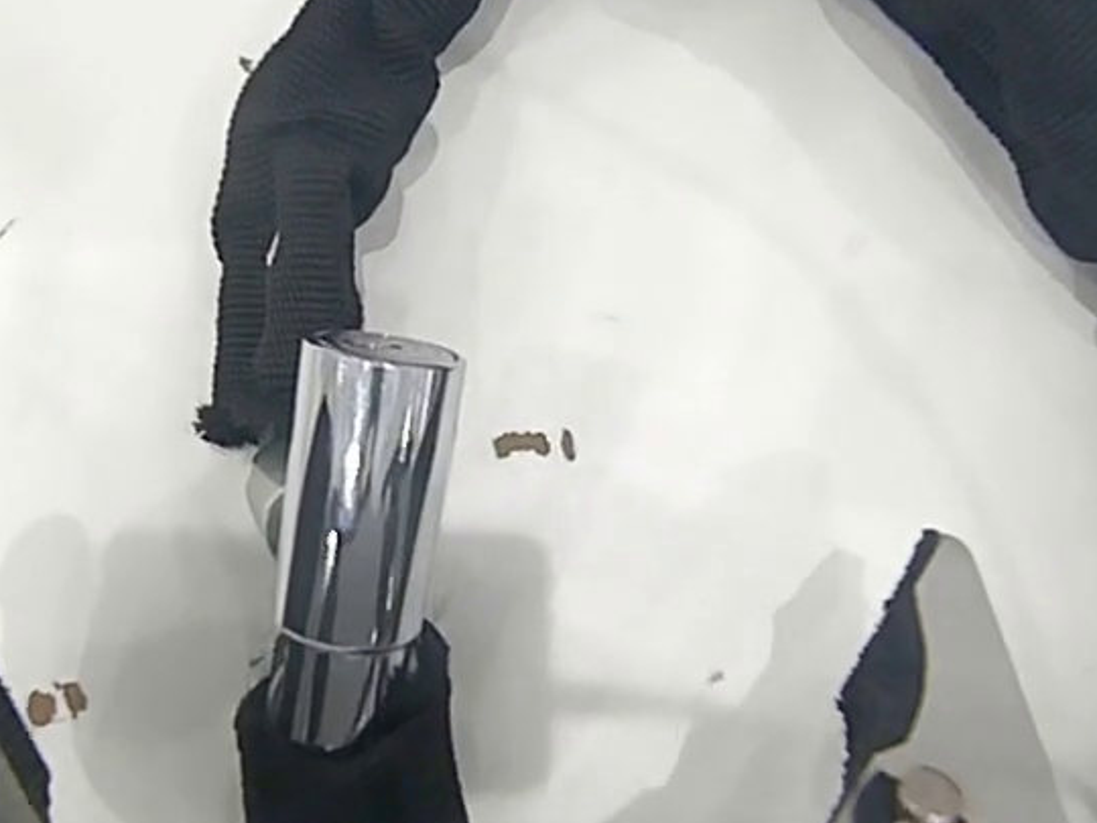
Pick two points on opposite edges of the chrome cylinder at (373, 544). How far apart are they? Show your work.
Actual size ≈ 1.9 cm
Opposite edges: (276, 530), (433, 554)
Apparent size = √((433 − 276)² + (554 − 530)²) = 159 px
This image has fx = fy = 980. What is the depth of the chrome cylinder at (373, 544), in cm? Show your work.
Distance from the camera = focal length × actual size / apparent size = 980 × 1.9 / 159 = 11.7 cm
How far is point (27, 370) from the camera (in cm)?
15.5
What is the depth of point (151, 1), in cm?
16.2
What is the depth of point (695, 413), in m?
0.147
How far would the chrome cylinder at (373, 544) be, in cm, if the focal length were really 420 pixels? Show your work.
Distance from the camera = focal length × actual size / apparent size = 420 × 1.9 / 159 = 5.0 cm
